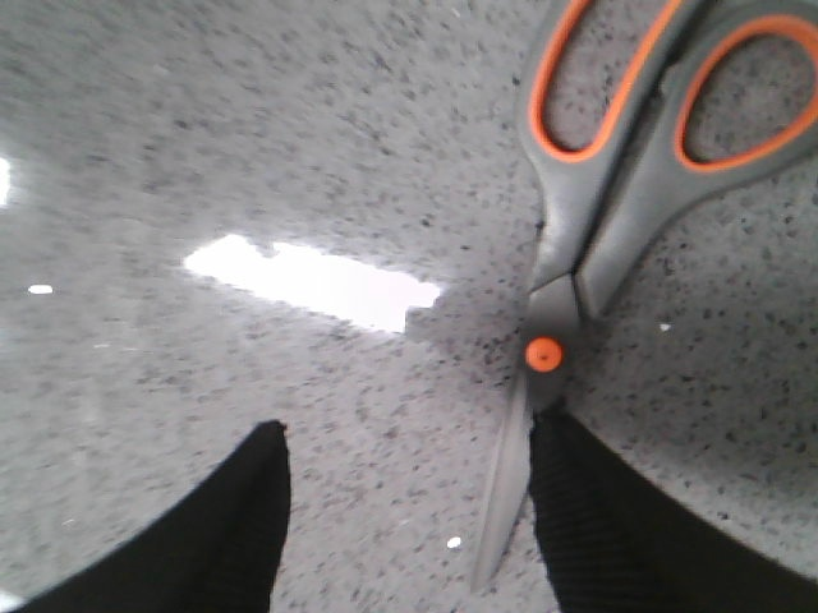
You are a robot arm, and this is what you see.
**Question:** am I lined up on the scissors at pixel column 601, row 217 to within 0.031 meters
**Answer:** no

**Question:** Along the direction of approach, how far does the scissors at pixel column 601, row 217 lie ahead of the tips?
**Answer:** Roughly 7.2 centimeters ahead of the tips.

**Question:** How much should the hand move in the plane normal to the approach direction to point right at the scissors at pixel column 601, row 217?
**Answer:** Move 5.3 centimeters to the right and 2.9 centimeters up.

